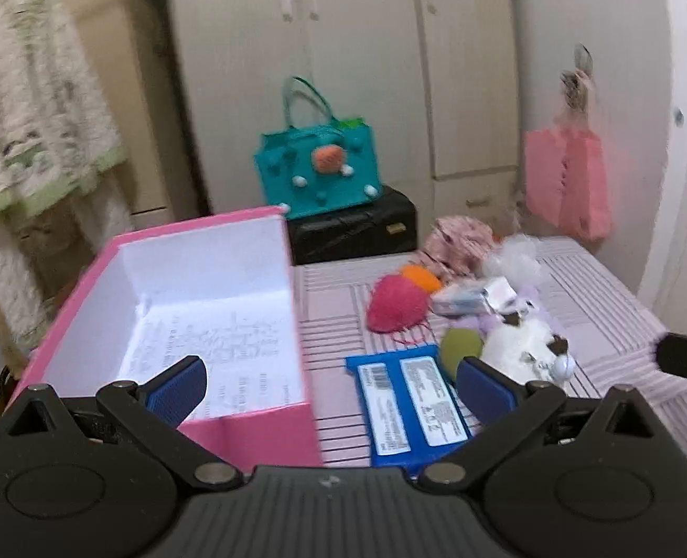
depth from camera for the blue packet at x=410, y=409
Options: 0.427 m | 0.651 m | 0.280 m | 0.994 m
0.280 m
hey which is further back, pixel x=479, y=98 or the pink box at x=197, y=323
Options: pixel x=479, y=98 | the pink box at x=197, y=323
pixel x=479, y=98
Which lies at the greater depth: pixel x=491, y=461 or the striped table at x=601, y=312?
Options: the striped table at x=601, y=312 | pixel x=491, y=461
the striped table at x=601, y=312
